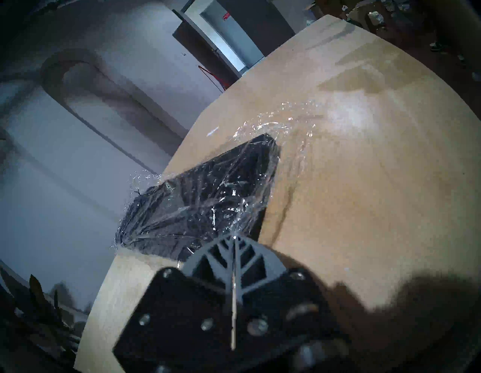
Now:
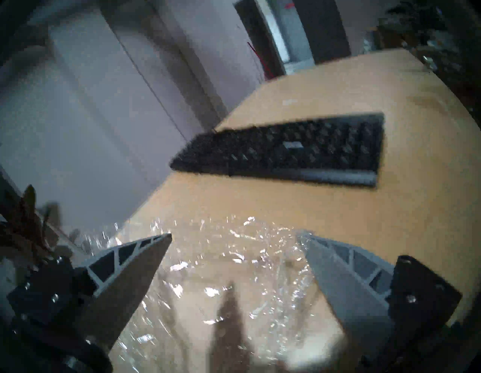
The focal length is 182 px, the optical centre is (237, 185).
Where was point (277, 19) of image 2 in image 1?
[220, 32]
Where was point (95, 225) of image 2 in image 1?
hidden
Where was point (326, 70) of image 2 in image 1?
[251, 74]
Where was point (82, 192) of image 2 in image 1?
[83, 266]
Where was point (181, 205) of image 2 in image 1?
[114, 293]
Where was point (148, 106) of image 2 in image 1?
[118, 163]
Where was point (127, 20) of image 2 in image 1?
[74, 89]
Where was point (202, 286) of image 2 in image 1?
out of view
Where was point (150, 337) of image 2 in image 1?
out of view
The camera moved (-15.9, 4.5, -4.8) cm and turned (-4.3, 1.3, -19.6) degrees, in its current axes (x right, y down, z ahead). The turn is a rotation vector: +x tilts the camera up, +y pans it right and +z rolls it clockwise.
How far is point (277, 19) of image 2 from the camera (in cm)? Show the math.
Same point in image 1: (220, 32)
Lens distortion: too large to triangulate
Estimated depth: about 456.0 cm
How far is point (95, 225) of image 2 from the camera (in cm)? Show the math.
Same point in image 1: hidden, so can't triangulate
Estimated depth: about 132.7 cm
